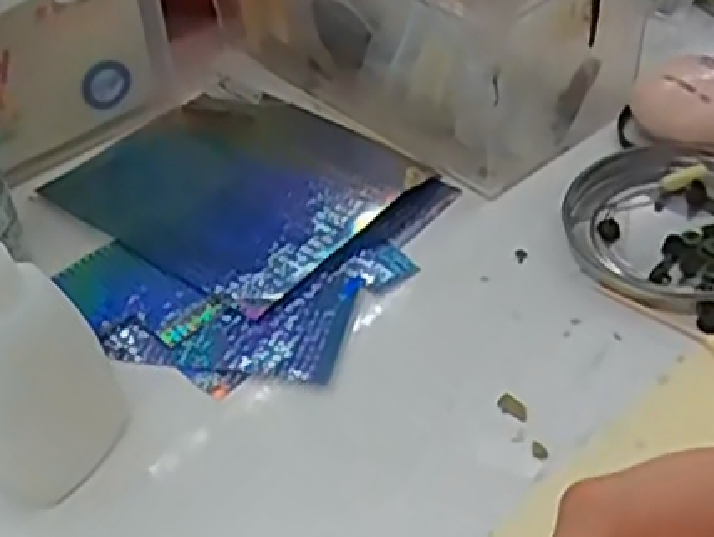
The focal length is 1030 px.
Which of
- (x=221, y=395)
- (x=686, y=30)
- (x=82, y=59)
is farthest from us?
(x=686, y=30)

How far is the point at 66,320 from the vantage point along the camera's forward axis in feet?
0.948

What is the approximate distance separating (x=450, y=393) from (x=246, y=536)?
75 millimetres

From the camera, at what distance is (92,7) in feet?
1.304

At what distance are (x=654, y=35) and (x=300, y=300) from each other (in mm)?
213

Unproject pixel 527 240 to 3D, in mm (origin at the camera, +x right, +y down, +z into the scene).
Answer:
(60, -10, 361)

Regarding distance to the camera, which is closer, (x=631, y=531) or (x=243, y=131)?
(x=631, y=531)

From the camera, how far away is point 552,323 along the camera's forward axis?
33.2 cm

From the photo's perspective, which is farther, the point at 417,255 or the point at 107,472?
the point at 417,255

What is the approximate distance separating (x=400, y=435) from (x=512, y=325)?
5.8 centimetres

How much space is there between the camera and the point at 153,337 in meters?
0.342

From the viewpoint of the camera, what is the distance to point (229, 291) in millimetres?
350

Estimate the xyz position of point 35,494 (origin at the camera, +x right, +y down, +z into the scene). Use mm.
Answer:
(-90, 63, 290)

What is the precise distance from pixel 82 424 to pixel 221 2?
0.807 ft

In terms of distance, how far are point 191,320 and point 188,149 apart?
104 mm

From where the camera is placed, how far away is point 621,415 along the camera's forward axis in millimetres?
302

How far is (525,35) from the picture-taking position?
1.159ft

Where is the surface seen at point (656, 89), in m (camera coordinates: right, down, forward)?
(0.114, -0.068, 0.390)

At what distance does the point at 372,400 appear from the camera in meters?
0.314

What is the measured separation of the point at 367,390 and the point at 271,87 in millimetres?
190

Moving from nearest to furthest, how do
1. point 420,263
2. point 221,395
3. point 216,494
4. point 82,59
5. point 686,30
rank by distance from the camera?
point 216,494, point 221,395, point 420,263, point 82,59, point 686,30

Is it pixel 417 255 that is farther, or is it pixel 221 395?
pixel 417 255

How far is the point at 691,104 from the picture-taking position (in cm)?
37.8
